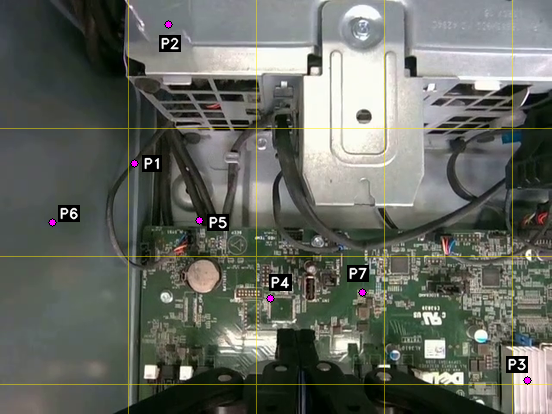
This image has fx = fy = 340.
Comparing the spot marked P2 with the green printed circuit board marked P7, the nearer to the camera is the spot marked P2.
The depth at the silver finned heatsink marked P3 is 20 centimetres.
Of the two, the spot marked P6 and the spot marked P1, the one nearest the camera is the spot marked P6.
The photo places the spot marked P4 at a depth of 21 centimetres.
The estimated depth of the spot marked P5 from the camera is 23 centimetres.
